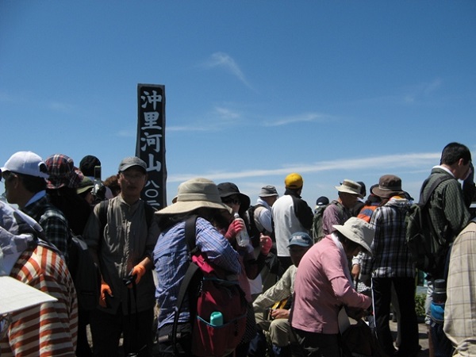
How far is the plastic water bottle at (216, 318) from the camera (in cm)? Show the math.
Edges: (216, 311), (216, 326)
Actual size ≈ 9.4 cm
Apparent size = 326 − 311 = 15 px
Focal length ≈ 440 px
Distance from the camera = focal length × actual size / apparent size = 440 × 9.4 / 15 = 275.7 cm
